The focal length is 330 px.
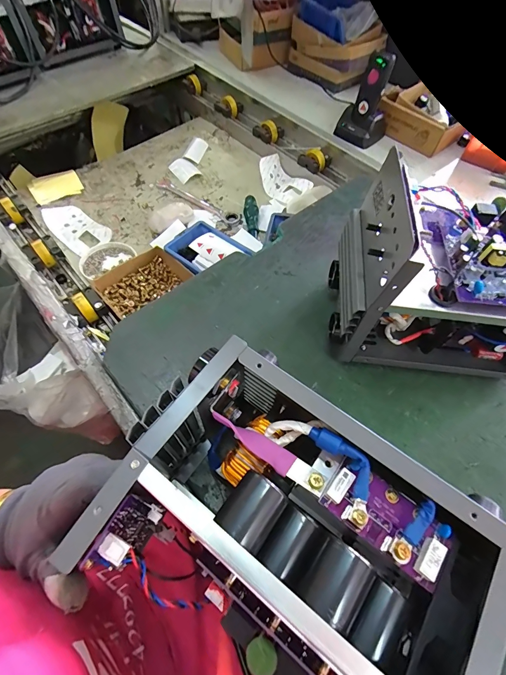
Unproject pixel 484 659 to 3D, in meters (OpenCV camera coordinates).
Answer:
(0.119, 0.165, 0.168)

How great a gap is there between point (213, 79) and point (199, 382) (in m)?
0.984

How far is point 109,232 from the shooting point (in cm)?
63.0

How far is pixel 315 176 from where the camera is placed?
70.7 centimetres

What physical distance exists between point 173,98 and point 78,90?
0.370 metres

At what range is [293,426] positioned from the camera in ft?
0.807

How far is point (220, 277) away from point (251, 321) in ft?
0.285

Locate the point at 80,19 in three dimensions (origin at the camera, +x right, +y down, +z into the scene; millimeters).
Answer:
(-436, -805, 824)

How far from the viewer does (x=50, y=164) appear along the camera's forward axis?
2.963 ft

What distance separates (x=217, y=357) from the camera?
250 mm

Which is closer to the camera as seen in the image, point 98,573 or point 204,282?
point 98,573

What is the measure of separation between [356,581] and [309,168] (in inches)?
28.06

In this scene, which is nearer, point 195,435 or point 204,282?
point 195,435

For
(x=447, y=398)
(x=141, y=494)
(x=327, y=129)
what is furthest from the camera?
(x=327, y=129)

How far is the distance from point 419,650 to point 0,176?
909 mm

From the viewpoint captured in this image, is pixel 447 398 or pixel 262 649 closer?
pixel 262 649

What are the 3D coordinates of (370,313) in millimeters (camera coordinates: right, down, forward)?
(114, -24, 318)

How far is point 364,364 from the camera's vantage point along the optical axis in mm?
415

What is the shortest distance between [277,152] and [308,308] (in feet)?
1.529

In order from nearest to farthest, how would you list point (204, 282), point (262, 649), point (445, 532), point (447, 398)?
point (262, 649)
point (445, 532)
point (447, 398)
point (204, 282)

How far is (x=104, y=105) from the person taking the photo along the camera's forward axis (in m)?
0.883

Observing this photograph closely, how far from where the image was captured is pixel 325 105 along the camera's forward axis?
0.772 metres

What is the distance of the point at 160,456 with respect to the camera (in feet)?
1.145
